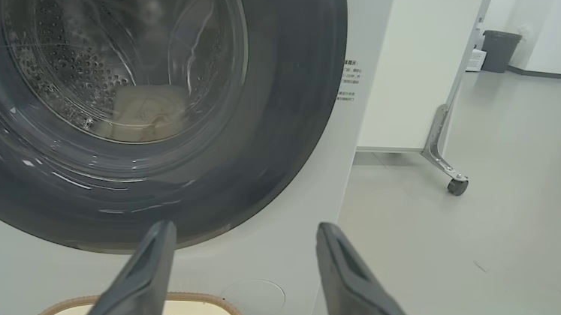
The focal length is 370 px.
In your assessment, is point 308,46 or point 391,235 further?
point 391,235

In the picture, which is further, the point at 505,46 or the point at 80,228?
the point at 505,46

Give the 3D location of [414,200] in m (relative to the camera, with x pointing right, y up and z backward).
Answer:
(0.398, -0.131, -1.137)

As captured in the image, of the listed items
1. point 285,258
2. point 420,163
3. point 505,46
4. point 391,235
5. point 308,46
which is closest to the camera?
point 308,46

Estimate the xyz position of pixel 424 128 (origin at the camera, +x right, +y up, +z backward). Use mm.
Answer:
(479, 94, -1291)

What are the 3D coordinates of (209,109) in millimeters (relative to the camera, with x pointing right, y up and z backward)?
(-89, 60, -453)

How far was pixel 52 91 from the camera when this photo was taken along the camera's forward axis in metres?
0.447

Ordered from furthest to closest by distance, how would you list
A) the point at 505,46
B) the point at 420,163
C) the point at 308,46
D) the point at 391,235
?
the point at 505,46
the point at 420,163
the point at 391,235
the point at 308,46

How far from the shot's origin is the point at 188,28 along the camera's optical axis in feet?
1.381

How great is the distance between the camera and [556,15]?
3.235m

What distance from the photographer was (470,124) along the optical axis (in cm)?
187.0

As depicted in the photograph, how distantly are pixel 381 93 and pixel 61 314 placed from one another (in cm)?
103.8

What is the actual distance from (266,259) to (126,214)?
8.56 inches

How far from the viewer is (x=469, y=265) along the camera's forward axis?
2.914ft

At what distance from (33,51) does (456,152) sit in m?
1.487

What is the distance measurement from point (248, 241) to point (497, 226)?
2.768ft

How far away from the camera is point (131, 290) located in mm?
77

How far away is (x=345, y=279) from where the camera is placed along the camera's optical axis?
7.8 cm

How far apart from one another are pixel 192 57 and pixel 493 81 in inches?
118.48

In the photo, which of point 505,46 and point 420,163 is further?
point 505,46

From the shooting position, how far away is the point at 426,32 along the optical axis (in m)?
1.134

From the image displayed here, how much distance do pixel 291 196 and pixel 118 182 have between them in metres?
0.223

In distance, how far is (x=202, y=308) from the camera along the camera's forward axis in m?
0.504
